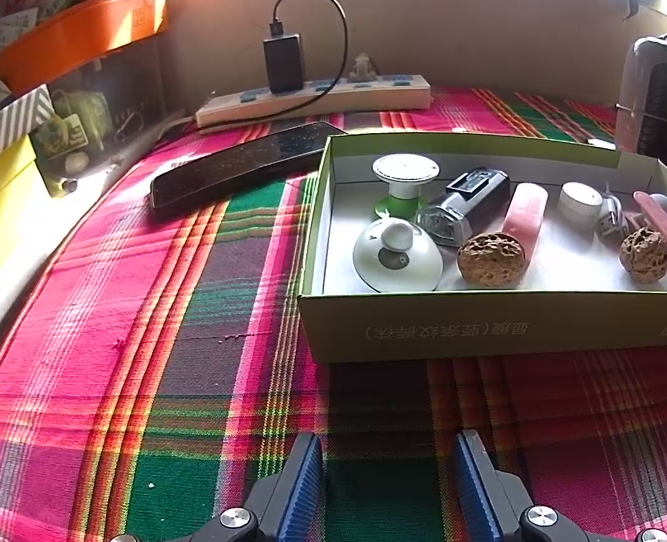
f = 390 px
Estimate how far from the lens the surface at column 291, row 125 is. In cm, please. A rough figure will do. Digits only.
38
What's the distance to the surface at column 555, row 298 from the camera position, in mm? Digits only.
118
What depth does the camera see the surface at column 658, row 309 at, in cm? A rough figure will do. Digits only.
12
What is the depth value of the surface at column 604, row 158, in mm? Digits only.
218
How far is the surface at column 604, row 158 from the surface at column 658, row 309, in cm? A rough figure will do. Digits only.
15
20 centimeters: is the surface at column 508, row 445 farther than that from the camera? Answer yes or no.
no
